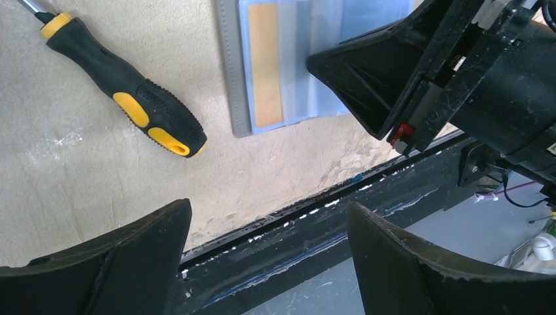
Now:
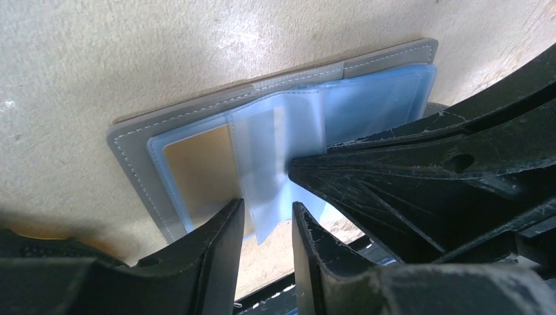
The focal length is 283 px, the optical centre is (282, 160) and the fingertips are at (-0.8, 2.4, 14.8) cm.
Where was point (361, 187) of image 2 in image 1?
[349, 68]
